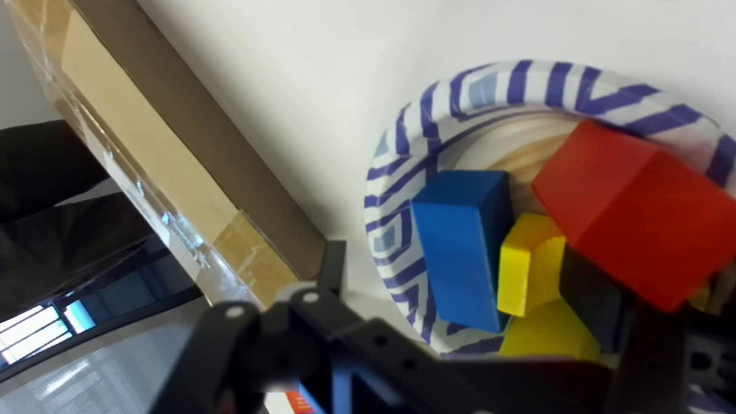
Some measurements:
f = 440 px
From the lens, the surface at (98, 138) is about 0.303 meters away.
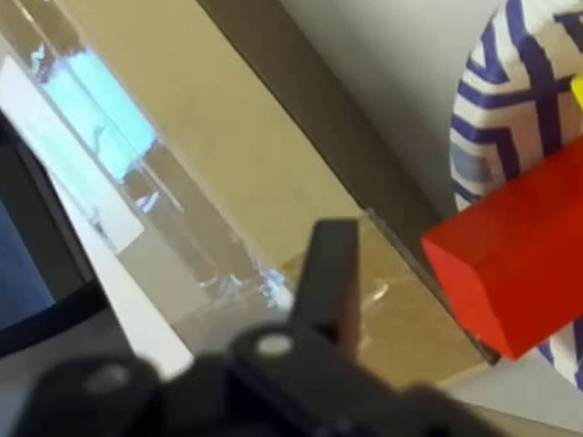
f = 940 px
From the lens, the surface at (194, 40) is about 0.258 meters away.
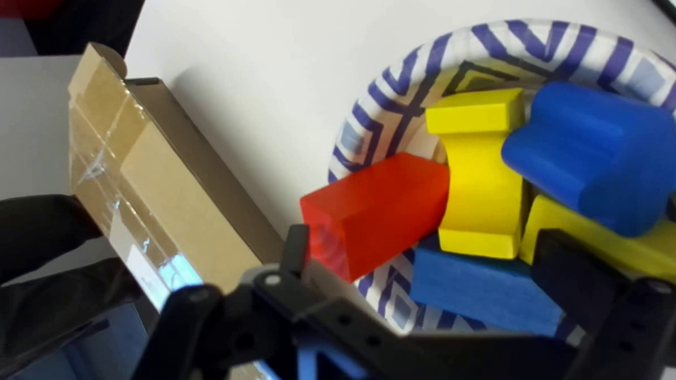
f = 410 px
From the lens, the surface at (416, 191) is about 0.177 meters away.
